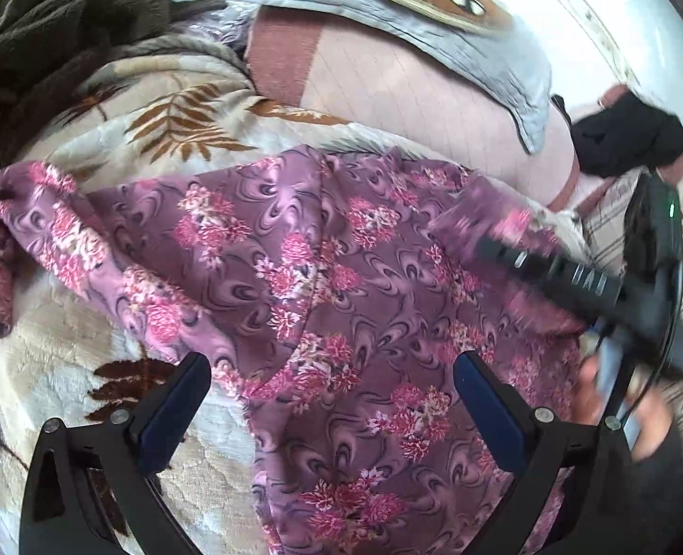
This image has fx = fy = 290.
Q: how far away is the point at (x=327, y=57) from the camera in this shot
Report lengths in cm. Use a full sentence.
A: The camera sees the point at (x=327, y=57) at a depth of 30.8 centimeters.
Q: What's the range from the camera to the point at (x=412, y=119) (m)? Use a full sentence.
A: From the viewpoint of this photo, the point at (x=412, y=119) is 0.391 meters away.
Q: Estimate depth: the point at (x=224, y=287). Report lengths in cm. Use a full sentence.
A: The depth of the point at (x=224, y=287) is 17.1 centimeters.
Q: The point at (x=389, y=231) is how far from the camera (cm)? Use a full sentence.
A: Along the camera's viewing axis, the point at (x=389, y=231) is 25.8 centimeters out.
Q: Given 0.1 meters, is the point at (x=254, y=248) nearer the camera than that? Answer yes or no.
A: no
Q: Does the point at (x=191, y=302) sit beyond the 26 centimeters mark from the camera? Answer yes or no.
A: no
